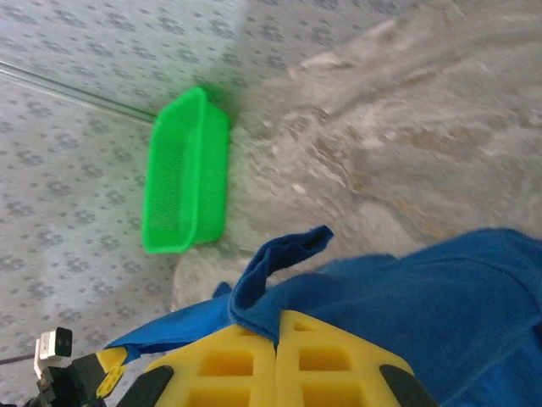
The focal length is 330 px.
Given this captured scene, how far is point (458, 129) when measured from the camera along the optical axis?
0.412 meters

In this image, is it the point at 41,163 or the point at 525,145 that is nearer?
the point at 525,145

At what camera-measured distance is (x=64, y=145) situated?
2.551 ft

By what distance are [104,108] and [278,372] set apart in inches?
36.84

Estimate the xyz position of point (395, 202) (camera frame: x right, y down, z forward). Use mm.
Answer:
(171, -2, 459)

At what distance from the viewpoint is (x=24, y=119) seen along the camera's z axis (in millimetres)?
727

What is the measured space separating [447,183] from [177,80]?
60.5 cm

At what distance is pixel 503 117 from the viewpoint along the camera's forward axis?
1.238 feet

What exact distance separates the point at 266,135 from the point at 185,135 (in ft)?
1.072

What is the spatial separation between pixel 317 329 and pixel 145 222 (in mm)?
830

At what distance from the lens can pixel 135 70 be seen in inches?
28.12

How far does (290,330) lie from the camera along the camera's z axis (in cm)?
8.0

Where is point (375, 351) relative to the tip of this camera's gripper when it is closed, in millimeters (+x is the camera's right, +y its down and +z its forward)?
(20, -5, -25)

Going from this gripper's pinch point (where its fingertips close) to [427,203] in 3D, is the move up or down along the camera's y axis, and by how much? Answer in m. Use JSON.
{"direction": "up", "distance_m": 0.036}

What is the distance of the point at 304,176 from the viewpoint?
0.593 meters

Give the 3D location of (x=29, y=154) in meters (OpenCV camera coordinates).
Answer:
(-0.541, -0.109, 0.728)

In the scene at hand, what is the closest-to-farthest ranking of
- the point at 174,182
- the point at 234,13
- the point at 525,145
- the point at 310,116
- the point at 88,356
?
the point at 525,145
the point at 88,356
the point at 234,13
the point at 310,116
the point at 174,182

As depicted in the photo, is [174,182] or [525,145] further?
[174,182]

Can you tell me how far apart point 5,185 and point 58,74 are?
0.273 meters

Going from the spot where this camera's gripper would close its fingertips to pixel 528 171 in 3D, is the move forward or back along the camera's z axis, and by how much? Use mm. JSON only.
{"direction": "forward", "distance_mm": 259}

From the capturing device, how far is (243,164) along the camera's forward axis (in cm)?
73.4

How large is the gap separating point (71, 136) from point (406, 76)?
746 millimetres

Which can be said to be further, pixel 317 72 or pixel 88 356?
pixel 317 72

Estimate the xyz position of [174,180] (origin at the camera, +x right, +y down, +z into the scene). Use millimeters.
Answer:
(-266, -65, 904)

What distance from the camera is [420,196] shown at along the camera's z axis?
17.11 inches

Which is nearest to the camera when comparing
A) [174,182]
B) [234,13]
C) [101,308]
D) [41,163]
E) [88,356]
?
[88,356]

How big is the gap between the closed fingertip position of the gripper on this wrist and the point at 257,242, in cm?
56.7
